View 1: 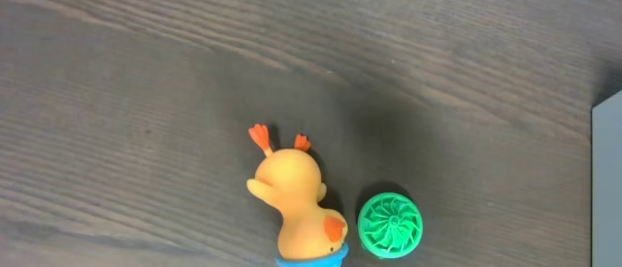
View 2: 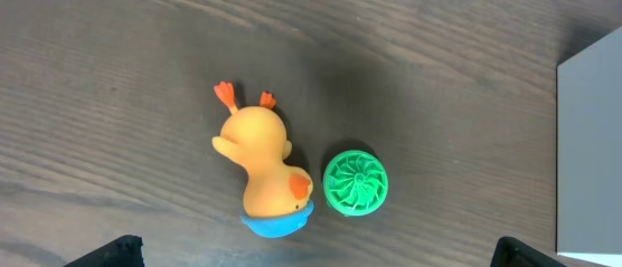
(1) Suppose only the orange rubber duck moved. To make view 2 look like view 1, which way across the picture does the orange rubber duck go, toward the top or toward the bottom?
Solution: toward the bottom
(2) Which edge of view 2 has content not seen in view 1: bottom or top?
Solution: bottom
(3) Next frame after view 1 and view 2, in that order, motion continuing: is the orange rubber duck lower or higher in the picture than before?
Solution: higher
